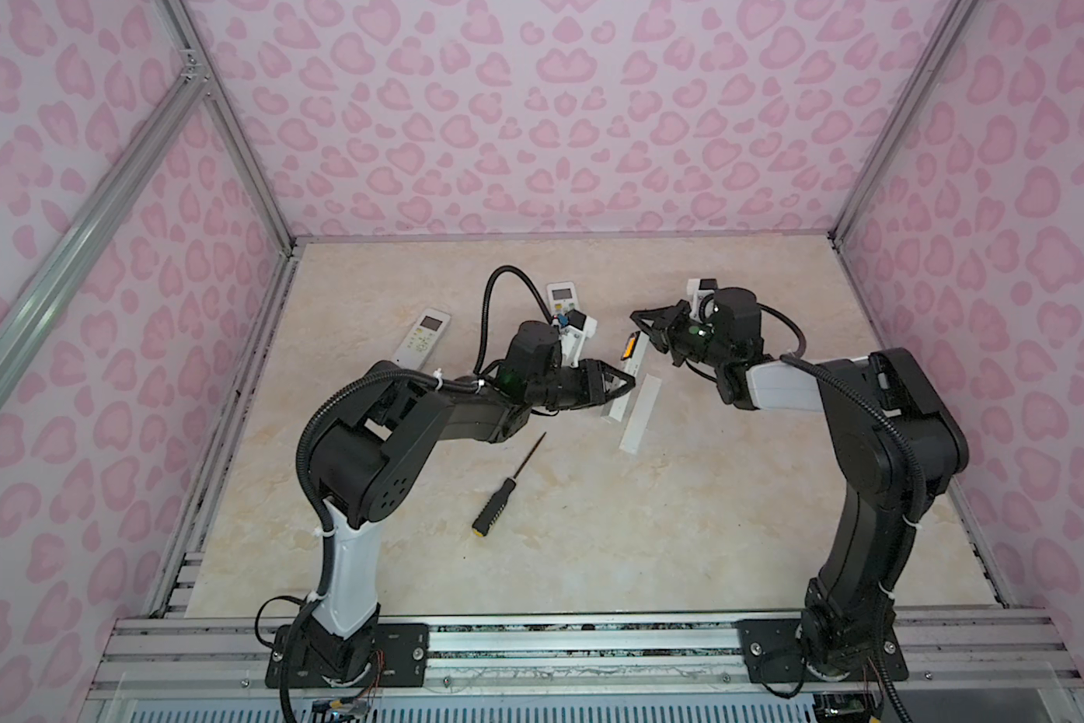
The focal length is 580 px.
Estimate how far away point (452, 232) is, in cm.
125.0
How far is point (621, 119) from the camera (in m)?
1.061
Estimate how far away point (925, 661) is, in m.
0.749
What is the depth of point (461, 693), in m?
0.724
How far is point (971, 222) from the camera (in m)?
0.918
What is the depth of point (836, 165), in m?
1.145
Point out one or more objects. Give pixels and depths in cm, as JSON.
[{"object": "black handled screwdriver", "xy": [495, 508], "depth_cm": 85.4}, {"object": "aluminium front rail", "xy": [142, 658], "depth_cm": 75.8}, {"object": "aluminium diagonal frame bar", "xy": [134, 161], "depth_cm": 77.5}]
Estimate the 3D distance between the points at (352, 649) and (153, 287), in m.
0.587
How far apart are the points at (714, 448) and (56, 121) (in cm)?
100.1
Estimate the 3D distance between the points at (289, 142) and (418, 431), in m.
0.758
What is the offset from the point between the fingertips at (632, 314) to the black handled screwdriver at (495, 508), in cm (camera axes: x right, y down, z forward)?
-22.3, 27.8, -12.8
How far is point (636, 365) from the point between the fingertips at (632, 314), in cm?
10.5
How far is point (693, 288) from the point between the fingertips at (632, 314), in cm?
10.9
